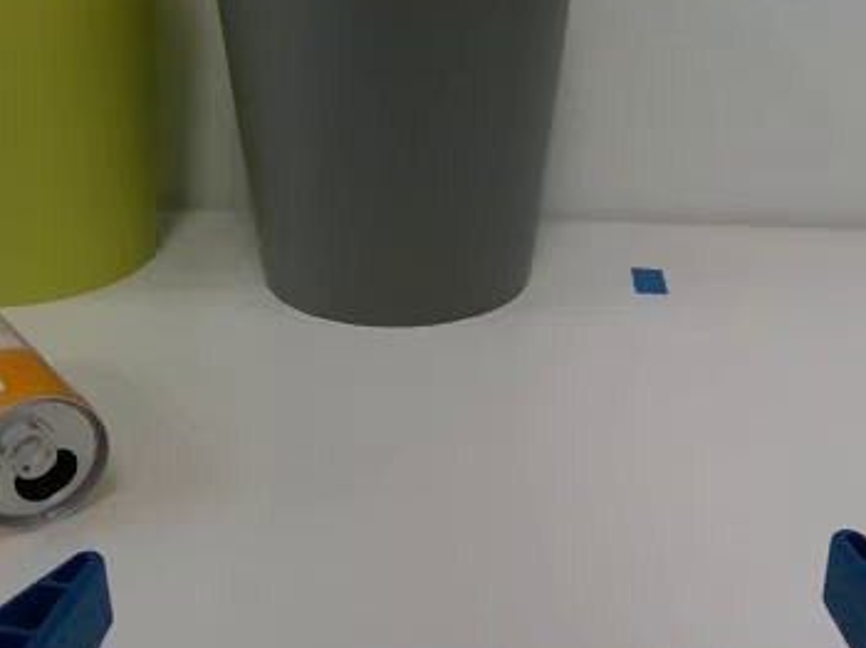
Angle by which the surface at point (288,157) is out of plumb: 7 deg
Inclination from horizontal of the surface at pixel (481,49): 83 deg
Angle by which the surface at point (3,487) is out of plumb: 0 deg
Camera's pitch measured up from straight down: 64 deg
